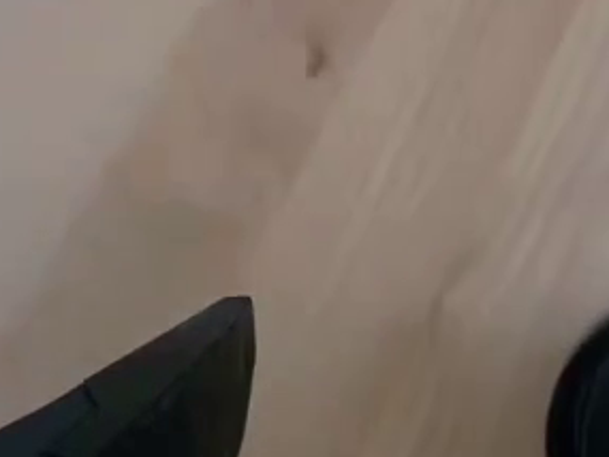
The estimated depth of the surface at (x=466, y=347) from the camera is 15.6 cm.
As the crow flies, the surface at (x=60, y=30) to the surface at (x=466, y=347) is 13.3 cm.
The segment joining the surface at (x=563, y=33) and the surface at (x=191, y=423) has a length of 13.8 cm.
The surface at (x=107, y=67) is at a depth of 18.5 cm.
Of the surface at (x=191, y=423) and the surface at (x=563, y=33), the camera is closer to the surface at (x=191, y=423).
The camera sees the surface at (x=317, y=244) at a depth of 16.6 cm.
